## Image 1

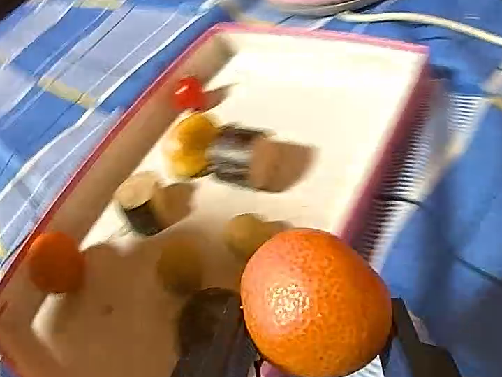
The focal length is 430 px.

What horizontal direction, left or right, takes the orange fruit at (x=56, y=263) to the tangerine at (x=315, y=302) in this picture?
Right.
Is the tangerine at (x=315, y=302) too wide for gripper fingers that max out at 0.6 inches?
Yep.
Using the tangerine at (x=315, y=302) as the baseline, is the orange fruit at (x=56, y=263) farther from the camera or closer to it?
Farther.
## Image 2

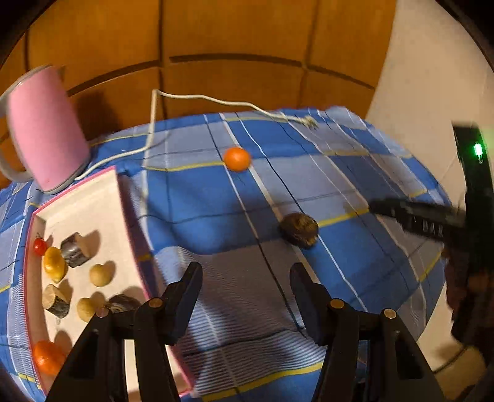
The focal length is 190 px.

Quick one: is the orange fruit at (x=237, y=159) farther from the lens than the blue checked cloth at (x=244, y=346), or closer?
Farther.
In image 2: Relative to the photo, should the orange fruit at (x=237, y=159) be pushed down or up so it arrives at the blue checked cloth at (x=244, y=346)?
Down.
